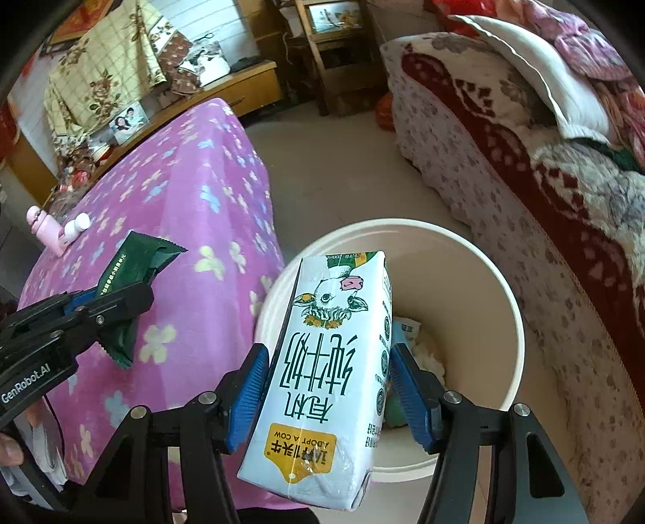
Q: Need depth of the spot at pixel x=356, y=486 from the camera.
Options: 6.4 centimeters | 12.8 centimeters
A: 6.4 centimeters
Q: Need depth of the spot at pixel x=506, y=230 from the camera.
Options: 20.4 centimeters | 10.0 centimeters | 85.4 centimeters | 41.8 centimeters
A: 41.8 centimeters
Q: Need depth of the spot at pixel x=296, y=234 from the camera.
Options: 36.6 centimeters | 78.1 centimeters
A: 78.1 centimeters
Q: Need depth of the spot at pixel x=313, y=303 from the camera.
Options: 11.2 centimeters | 5.8 centimeters
A: 11.2 centimeters
Q: Need depth of the spot at pixel x=284, y=154 from the camera.
Options: 104.0 centimeters | 25.7 centimeters | 51.6 centimeters | 12.7 centimeters
A: 104.0 centimeters
